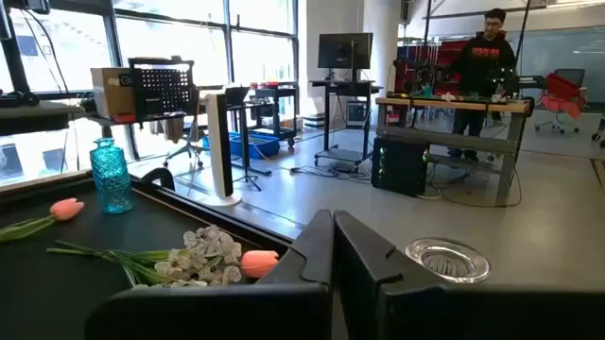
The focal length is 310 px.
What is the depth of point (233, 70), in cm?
427.8
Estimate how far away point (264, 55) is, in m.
4.592
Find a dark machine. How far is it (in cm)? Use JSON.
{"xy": [400, 160], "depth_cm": 281.8}
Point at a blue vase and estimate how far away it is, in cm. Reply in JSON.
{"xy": [110, 170], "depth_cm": 53.7}
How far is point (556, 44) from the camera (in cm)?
410.8
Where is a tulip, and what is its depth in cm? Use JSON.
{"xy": [68, 207], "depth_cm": 53.0}
